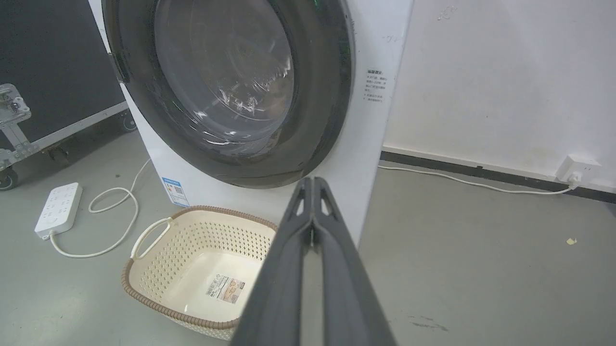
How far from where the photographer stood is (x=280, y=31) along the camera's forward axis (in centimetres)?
37.8

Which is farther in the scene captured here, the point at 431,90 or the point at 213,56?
the point at 431,90

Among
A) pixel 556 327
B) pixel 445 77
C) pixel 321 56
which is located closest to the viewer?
pixel 321 56

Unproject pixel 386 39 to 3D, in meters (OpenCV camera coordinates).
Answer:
(0.107, -0.180, 0.317)

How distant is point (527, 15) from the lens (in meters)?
0.628

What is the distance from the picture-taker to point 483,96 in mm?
777

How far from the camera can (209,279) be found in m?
0.595

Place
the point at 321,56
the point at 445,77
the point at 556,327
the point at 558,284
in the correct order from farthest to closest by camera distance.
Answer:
the point at 445,77
the point at 558,284
the point at 556,327
the point at 321,56

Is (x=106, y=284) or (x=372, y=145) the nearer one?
(x=372, y=145)

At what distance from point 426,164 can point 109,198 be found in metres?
1.233

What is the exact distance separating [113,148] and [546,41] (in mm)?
1742

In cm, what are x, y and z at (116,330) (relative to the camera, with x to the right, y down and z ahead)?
(-42.5, 35.5, 49.9)

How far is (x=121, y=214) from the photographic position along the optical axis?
781 millimetres

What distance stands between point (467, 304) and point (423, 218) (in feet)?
0.906

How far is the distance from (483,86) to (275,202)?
0.774 meters

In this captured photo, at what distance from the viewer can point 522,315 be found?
523 mm

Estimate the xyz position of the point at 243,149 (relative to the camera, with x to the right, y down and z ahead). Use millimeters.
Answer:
(-131, -45, 483)

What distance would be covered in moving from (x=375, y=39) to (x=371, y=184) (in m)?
0.254

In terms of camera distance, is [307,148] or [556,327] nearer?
[307,148]

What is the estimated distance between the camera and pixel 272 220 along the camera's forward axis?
0.637 metres

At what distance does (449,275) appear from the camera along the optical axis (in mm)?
612

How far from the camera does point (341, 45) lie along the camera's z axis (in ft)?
0.976

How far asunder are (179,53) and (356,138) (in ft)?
1.306
